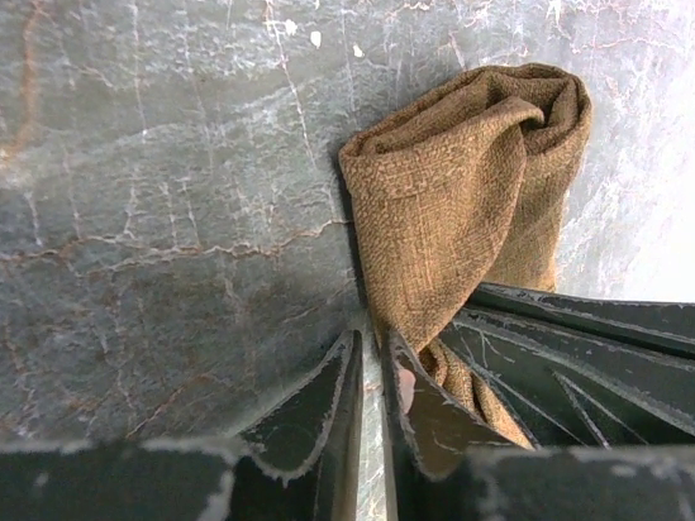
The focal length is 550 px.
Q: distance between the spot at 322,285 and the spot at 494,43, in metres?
The 3D distance between the spot at 322,285 and the spot at 494,43 comes to 0.095 m.
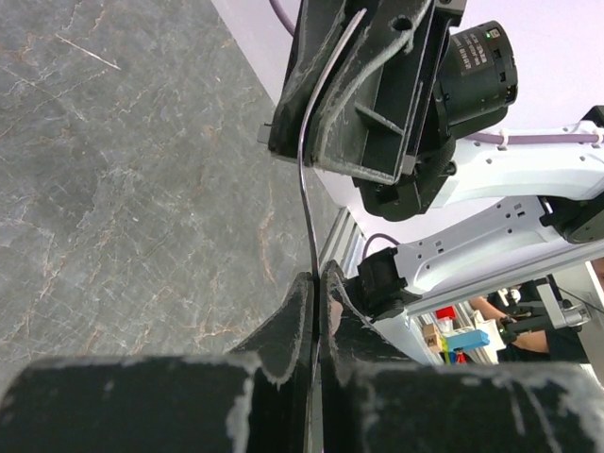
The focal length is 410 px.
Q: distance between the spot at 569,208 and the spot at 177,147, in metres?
The 3D distance between the spot at 569,208 and the spot at 177,147 comes to 0.444 m.
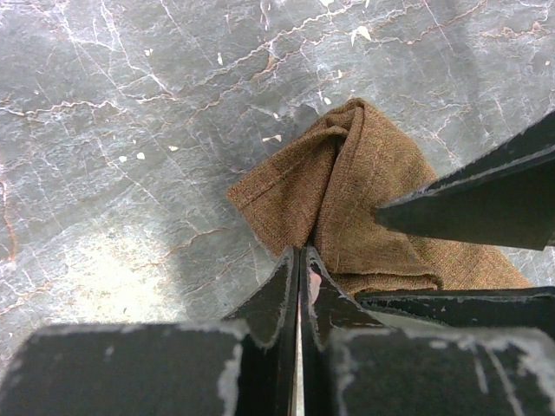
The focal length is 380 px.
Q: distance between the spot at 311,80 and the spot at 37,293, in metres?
The 3D distance between the spot at 311,80 and the spot at 37,293 comes to 0.149 m.
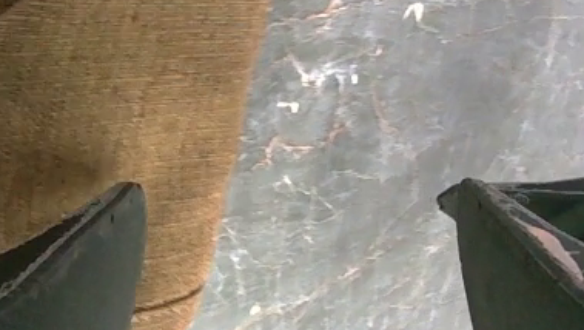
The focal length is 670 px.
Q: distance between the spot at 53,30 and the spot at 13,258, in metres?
The 3D distance between the spot at 53,30 and the spot at 13,258 comes to 0.056 m.
